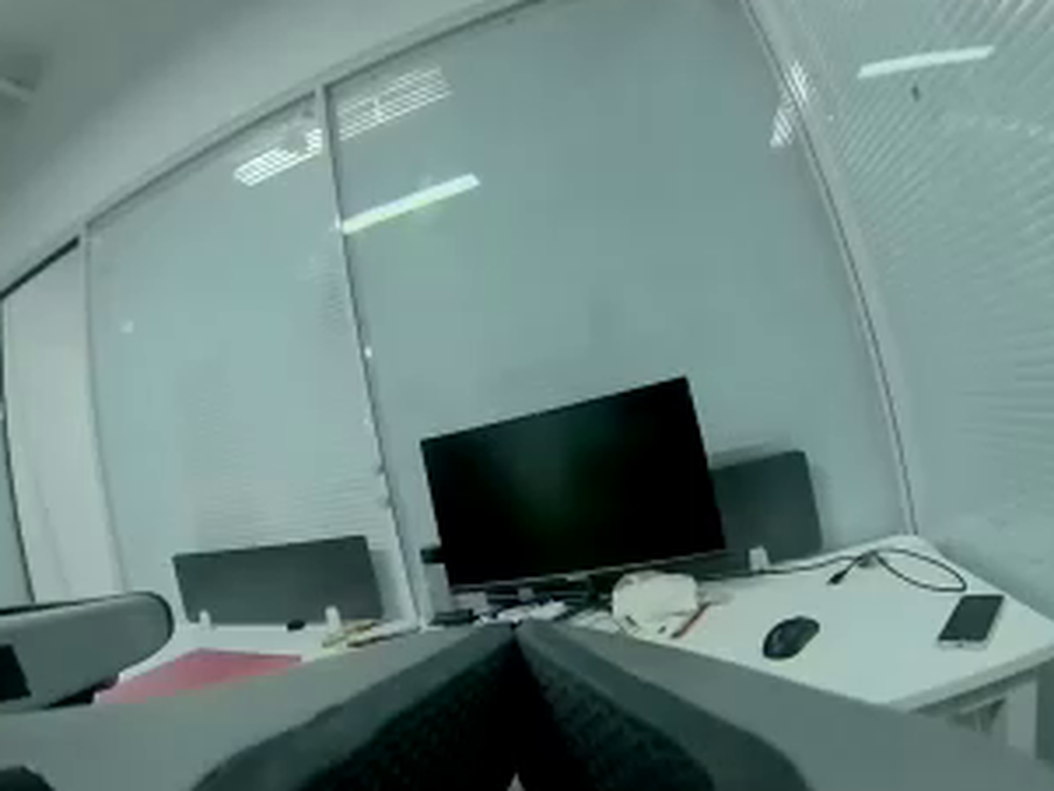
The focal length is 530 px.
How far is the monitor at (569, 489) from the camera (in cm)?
111.8
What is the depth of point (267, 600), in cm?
145.8
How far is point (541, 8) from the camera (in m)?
1.40
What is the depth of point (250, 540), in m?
1.52
